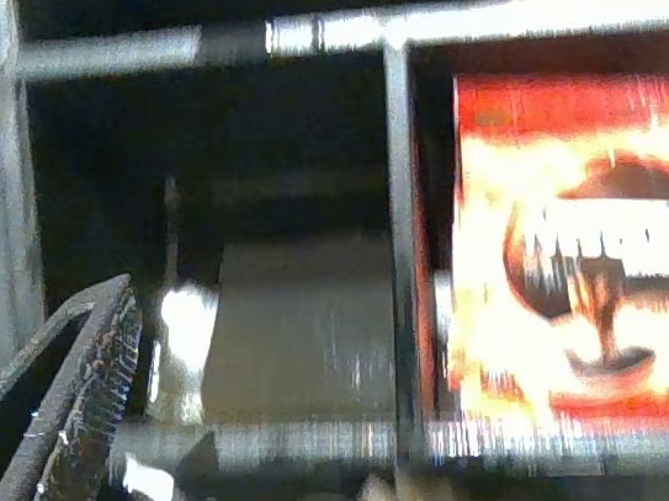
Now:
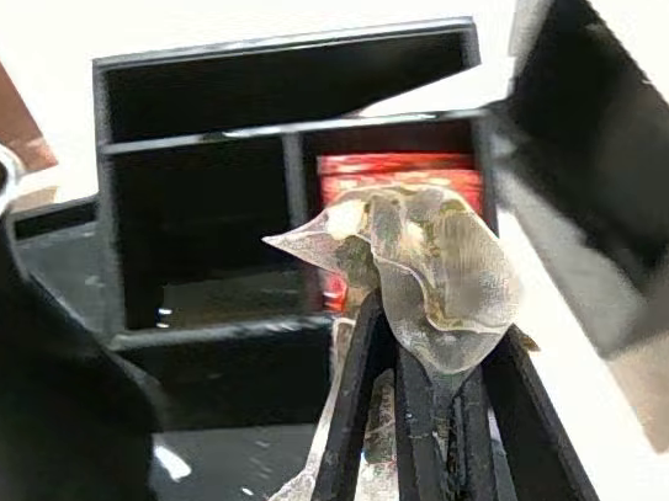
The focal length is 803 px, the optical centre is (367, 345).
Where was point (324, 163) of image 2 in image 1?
[467, 95]
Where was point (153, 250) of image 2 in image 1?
[131, 244]
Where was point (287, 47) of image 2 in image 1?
out of view
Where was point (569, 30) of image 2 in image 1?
out of view
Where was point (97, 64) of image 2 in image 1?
out of view
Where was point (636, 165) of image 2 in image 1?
out of view
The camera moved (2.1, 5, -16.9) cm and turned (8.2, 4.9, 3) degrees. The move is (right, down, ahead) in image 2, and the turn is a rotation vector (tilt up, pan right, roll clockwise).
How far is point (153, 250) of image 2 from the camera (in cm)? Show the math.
In image 1: (131, 244)
Lens distortion: small
Without the rotation = (131, 244) rotated by (-8.2, -4.9, -3) degrees = (54, 373)
Parallax in y = 373 - 250 = 123 px
Pixels from centre = 373 - 345 = 28 px
Depth = (focal length * move down - pixels from centre * move ahead) / parallax = (803 * 5 - 28 * (-16.9)) / 123 = (4015 - (-473.2)) / 123 = 4488.2 / 123 = 36.5 cm
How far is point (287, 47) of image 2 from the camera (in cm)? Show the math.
In image 1: out of view, so can't triangulate
Depth by eye ~ 32.9 cm
